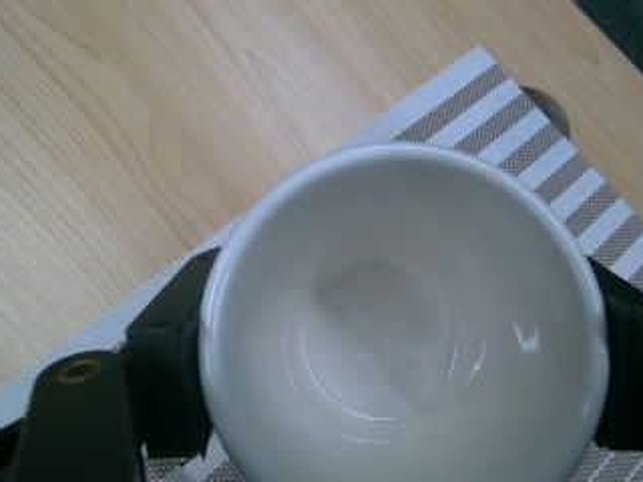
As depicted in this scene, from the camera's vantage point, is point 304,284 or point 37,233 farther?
point 37,233

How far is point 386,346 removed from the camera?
0.094 meters

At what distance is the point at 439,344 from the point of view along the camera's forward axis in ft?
0.302

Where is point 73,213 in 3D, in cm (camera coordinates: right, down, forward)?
(-11.4, -1.2, 20.7)

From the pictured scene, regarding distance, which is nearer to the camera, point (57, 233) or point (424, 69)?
point (57, 233)

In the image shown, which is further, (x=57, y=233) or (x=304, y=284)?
(x=57, y=233)

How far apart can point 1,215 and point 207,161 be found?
9.4cm

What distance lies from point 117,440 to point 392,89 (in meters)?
0.221

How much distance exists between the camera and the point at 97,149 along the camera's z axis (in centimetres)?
21.5

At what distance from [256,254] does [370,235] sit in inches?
0.97

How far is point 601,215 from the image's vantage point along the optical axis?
0.231 meters

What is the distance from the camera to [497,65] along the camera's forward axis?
9.66 inches

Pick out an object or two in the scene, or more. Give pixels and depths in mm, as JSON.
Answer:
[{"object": "grey-and-white striped placemat", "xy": [569, 163], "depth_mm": 235}]

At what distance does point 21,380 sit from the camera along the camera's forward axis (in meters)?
0.190

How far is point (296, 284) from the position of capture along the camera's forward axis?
0.090 m

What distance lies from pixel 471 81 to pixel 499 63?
0.023 m

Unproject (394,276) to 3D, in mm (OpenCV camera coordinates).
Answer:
(16, 8, 94)

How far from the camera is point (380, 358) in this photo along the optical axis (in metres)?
0.093
